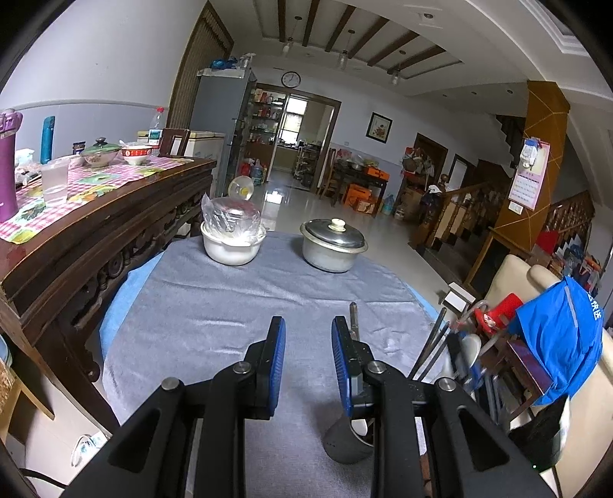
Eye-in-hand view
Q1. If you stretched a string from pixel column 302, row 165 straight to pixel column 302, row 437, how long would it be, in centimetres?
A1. The distance is about 520.2 centimetres.

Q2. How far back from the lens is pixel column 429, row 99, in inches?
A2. Looks like 145.5 inches.

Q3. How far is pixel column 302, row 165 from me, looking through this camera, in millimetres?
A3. Looks like 4882 millimetres.

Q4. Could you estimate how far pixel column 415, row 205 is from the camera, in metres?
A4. It's roughly 4.541 metres from the lens.

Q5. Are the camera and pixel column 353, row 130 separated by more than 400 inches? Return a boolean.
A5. False

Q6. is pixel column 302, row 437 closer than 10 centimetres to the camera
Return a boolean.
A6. False

